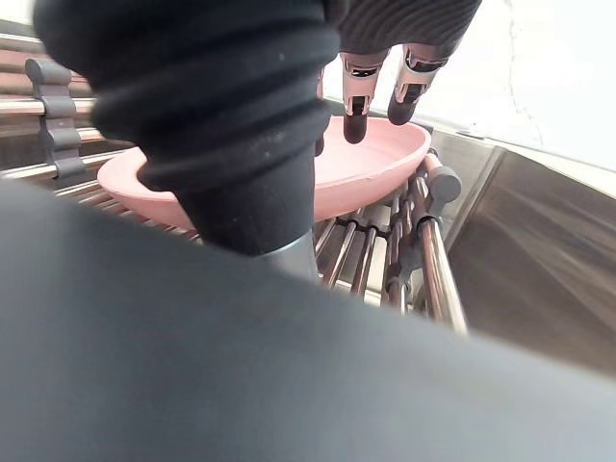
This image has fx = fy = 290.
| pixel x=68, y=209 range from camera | 2.6 in |
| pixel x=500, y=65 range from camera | 14.8 in |
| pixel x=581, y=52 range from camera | 13.6 in |
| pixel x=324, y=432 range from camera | 1.5 in |
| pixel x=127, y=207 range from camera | 5.0 in |
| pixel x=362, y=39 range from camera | 3.1 in |
